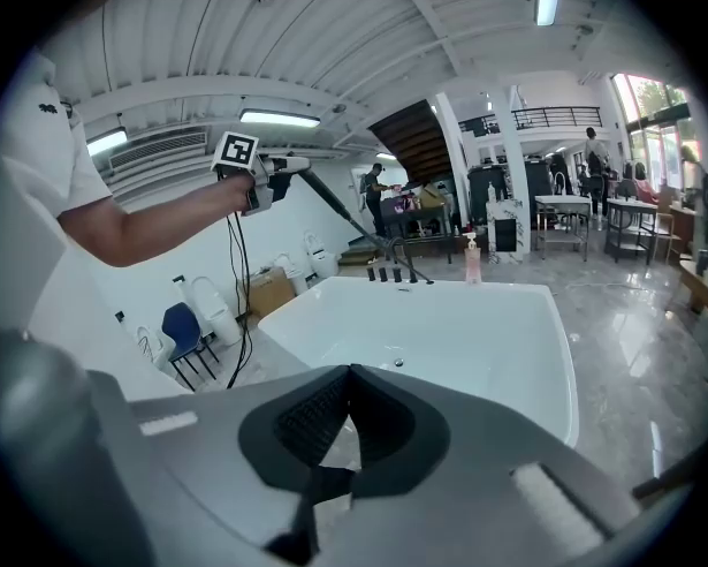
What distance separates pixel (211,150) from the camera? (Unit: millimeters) Roughly 1912 millimeters from the viewpoint.
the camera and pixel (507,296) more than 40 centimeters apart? yes
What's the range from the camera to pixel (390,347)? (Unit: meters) About 1.165 meters from the camera.
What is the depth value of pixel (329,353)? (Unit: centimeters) I'd say 127.9 centimeters.
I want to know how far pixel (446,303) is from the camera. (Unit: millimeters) I'd estimate 865 millimeters.
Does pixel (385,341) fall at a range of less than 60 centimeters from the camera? no
